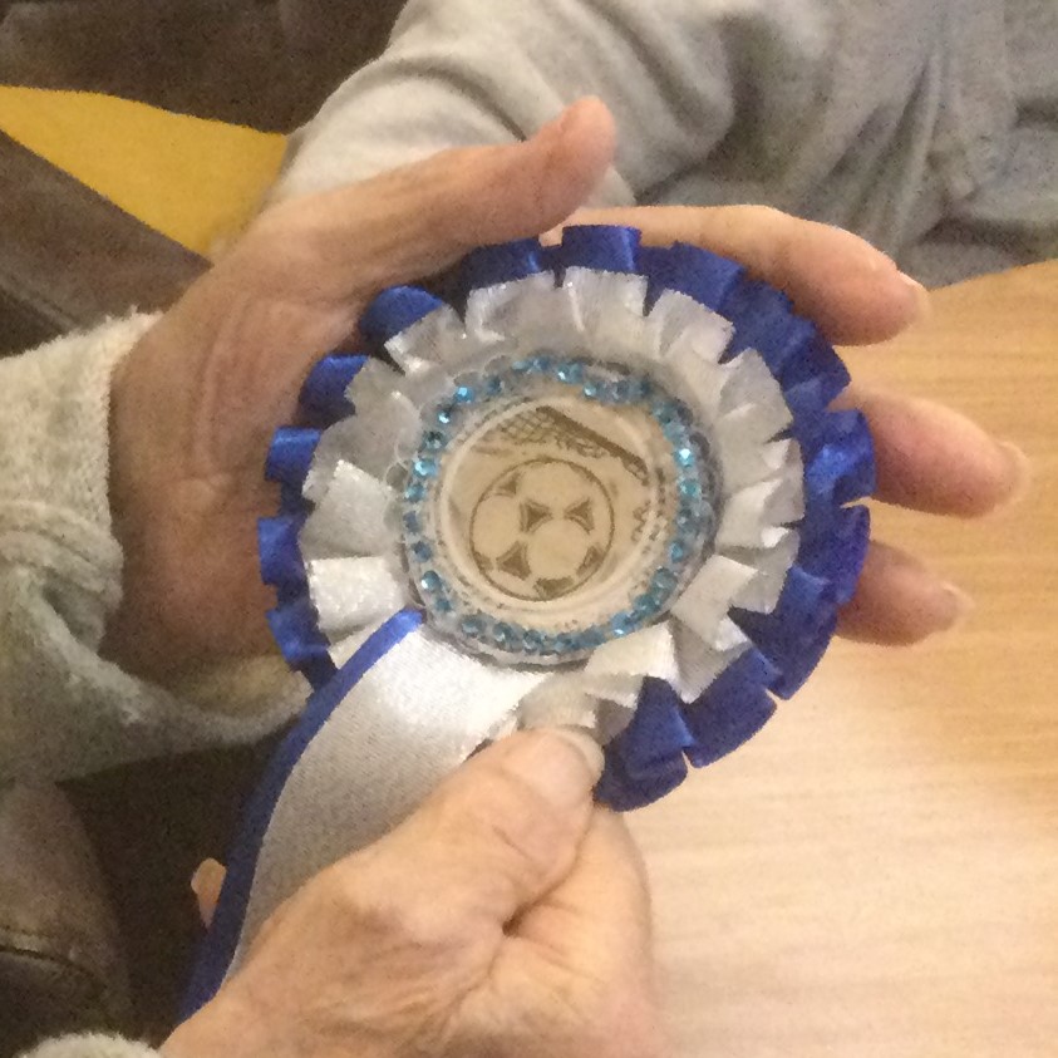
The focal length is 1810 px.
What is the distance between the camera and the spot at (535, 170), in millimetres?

302 millimetres

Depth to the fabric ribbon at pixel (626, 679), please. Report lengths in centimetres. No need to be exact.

28 centimetres

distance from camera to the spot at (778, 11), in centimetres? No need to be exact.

38 centimetres

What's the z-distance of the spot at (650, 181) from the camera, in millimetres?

413 millimetres

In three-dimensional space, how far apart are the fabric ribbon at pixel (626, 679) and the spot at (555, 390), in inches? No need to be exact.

2 inches

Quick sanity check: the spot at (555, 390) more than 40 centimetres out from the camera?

No

